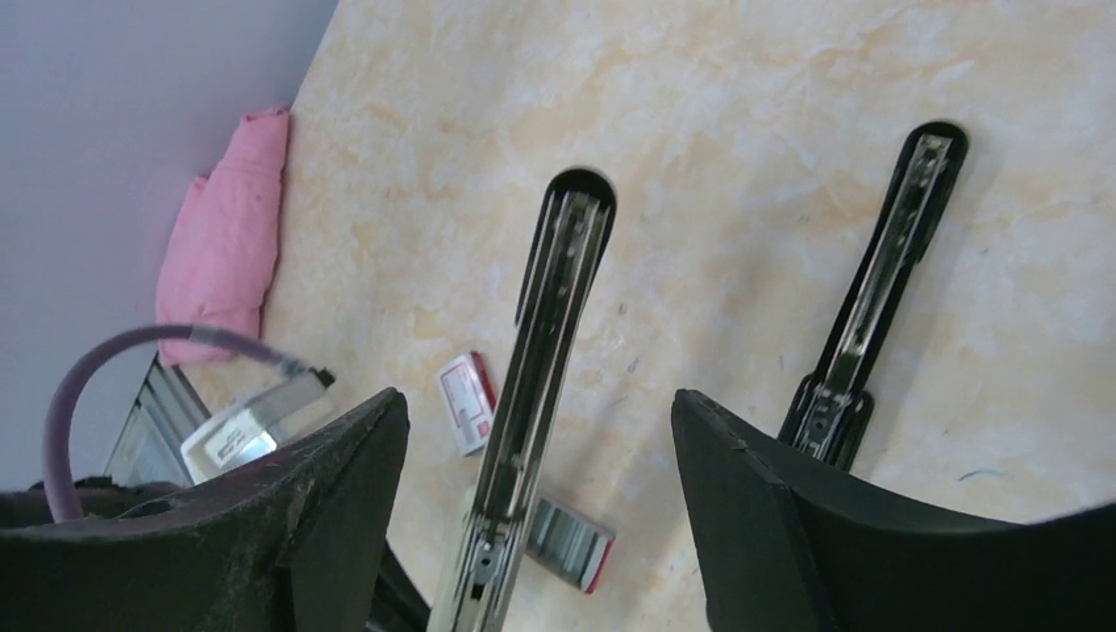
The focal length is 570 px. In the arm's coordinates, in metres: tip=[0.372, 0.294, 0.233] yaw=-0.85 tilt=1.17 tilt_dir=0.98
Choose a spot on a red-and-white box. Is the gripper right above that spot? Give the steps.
Red-and-white box: at (462, 375)
Spot straight below the gripper: (737, 428)
Error right in the image ≈ -0.197 m
Error up in the image ≈ 0.043 m
Image right, in the arm's axes = (cos(yaw), sin(yaw)) = (cos(-0.85), sin(-0.85)) = (0.660, -0.751)
Image up, in the arm's axes = (-sin(yaw), cos(yaw)) = (0.751, 0.660)
Move = error right × image right + error up × image up = -0.197 × (0.660, -0.751) + 0.043 × (0.751, 0.660) = (-0.098, 0.176) m
Target = tip + move = (0.372, 0.294) + (-0.098, 0.176) = (0.274, 0.470) m
Length of the move = √((-0.098)² + 0.176²) = 0.201 m
Lined up (within 0.02 m)? 0.201 ≥ 0.02, so no
